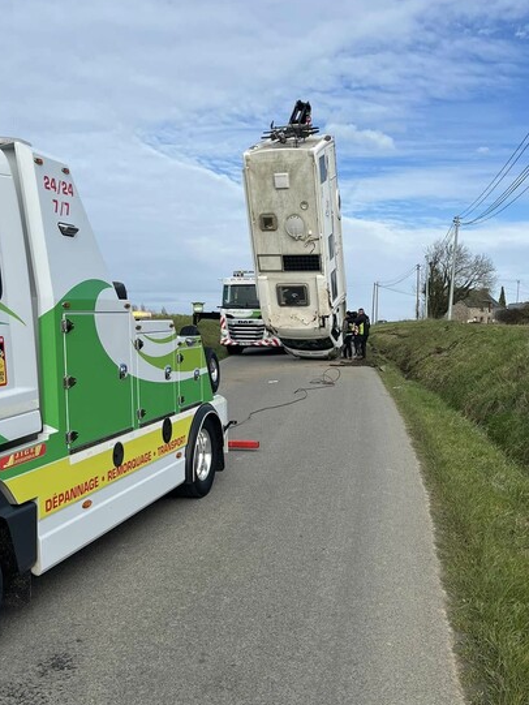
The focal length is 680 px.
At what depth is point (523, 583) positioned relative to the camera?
427cm

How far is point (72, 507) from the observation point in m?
4.28

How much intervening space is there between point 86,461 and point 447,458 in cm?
495

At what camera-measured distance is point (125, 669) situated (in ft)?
11.3

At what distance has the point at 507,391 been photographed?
11.5 m

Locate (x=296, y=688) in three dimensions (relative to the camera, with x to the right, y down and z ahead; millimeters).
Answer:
(156, 1638, 3271)

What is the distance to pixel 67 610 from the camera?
164 inches

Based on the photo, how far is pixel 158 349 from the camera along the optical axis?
5754 mm

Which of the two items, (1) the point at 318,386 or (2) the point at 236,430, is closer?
(2) the point at 236,430

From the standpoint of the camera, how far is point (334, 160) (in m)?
16.7

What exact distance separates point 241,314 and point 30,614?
19691 mm

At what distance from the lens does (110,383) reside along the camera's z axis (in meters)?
4.82

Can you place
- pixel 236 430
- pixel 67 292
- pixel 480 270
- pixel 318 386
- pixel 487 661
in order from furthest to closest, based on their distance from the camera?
pixel 480 270 → pixel 318 386 → pixel 236 430 → pixel 67 292 → pixel 487 661

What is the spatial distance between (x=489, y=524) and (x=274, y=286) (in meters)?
12.1

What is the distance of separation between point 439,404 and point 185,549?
30.3 ft

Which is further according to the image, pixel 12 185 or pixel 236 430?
pixel 236 430

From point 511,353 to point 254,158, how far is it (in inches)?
273

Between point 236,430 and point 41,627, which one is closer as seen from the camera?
point 41,627

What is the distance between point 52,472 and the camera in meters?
4.08

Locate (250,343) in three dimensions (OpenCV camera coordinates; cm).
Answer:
(-47, -31, 2380)

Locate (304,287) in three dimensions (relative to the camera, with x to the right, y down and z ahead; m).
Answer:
(0.98, -1.60, 16.92)

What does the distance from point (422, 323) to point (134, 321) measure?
32.2 m

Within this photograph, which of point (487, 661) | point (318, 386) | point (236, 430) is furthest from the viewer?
point (318, 386)
